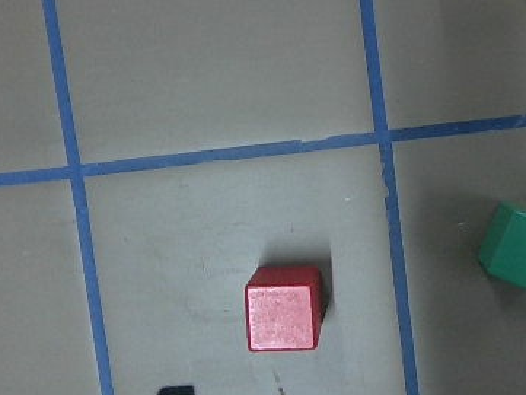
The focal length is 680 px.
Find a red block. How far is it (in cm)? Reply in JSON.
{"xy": [284, 305], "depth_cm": 47.1}
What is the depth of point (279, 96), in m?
0.51
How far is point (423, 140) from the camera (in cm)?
51.1
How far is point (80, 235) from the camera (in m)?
0.52
